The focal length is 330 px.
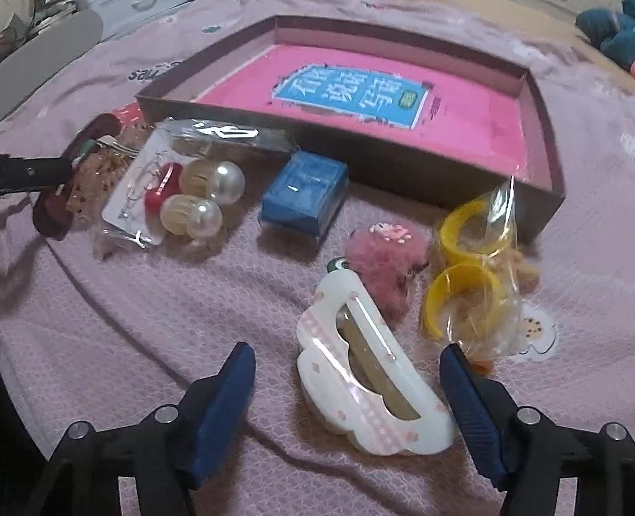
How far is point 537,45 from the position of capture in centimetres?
37.7

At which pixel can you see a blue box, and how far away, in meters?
(305,194), 0.151 meters

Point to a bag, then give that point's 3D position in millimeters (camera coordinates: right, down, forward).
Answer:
(468, 285), at (64, 11, 128)

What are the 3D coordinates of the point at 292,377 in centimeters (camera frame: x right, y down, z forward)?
(-1.1, 4.8, 12.7)

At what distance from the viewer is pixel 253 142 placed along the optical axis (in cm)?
16.0

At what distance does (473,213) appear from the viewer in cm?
14.8

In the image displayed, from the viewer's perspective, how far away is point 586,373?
0.11 metres

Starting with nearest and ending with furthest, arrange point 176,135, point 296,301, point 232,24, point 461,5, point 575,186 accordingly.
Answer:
point 296,301 → point 176,135 → point 575,186 → point 232,24 → point 461,5

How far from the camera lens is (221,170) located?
155 millimetres

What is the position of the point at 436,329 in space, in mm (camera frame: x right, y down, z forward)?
(49, 30, 127)

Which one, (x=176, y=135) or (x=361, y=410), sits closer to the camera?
(x=361, y=410)

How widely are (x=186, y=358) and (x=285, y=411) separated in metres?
0.05

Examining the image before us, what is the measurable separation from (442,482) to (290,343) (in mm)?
83

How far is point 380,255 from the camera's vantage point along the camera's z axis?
0.13 m

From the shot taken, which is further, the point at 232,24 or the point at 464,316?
the point at 232,24

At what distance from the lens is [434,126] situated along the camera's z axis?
23.0 centimetres

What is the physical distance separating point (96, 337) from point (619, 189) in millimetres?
383

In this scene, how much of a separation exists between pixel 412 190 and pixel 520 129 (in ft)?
0.52

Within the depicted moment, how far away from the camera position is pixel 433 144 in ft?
0.71

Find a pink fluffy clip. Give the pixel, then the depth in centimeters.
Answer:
[388, 258], 12.5 centimeters
